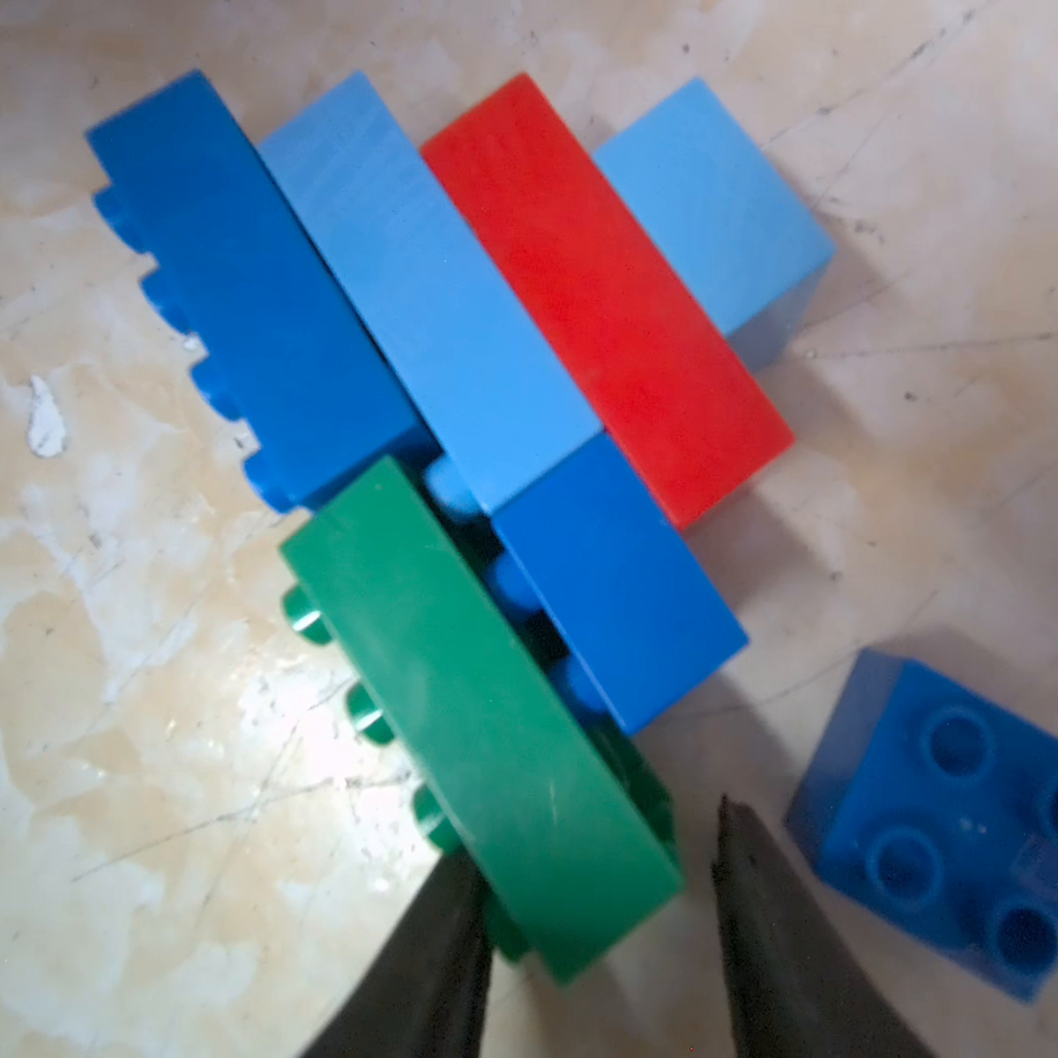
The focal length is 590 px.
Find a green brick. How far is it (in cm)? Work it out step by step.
Location: (481, 733)
Opposite edges: (309, 522), (642, 920)
Apparent span = √((642 - 309)² + (920 - 522)²) = 519 px
Real span ≈ 6.6 cm
Depth = focal length · real span / apparent span = 590 · 6.6 / 519 = 7.5 cm
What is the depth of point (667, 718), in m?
0.105
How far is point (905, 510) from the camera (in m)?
0.107
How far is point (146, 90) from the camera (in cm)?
12.9
